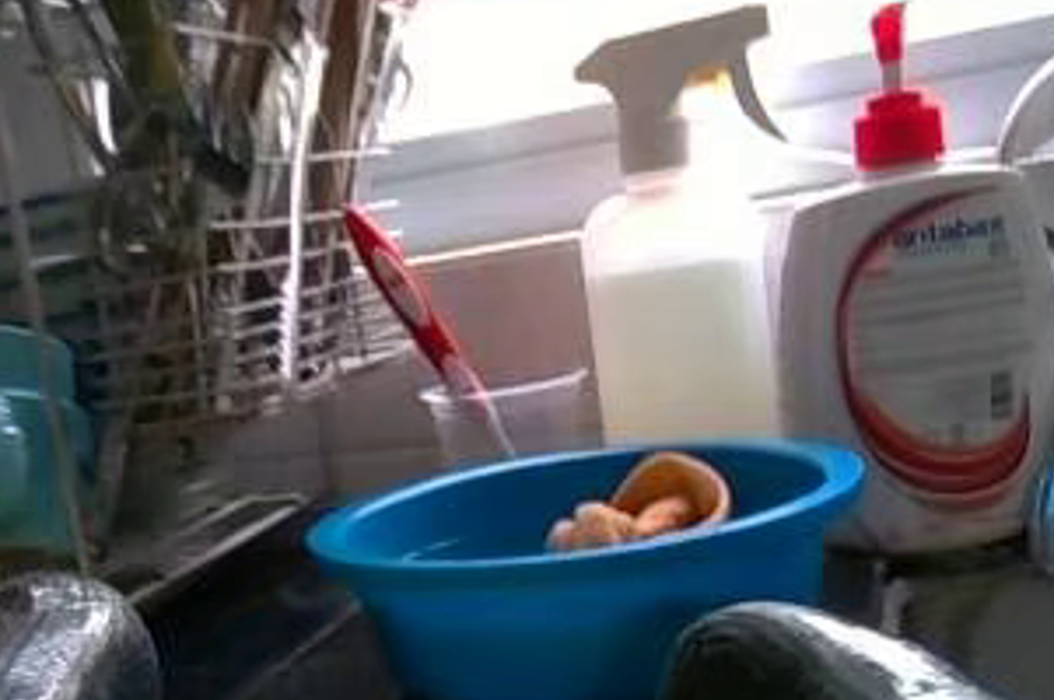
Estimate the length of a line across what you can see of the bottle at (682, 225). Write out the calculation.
Physical size ≈ 6.6 cm
Endpoints: (585, 228), (756, 223)
Size in pixels = √((756 - 585)² + (228 - 223)²) = 171 px
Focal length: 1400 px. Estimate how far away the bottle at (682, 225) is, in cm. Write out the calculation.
Distance = focal length × physical size / size in pixels = 1400 × 6.6 / 171 = 54.0 cm
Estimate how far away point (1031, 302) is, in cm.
48.3
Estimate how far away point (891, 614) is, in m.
0.481
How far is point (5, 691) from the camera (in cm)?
7.7
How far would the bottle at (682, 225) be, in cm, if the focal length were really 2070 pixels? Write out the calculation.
Distance = focal length × physical size / size in pixels = 2070 × 6.6 / 171 = 79.9 cm
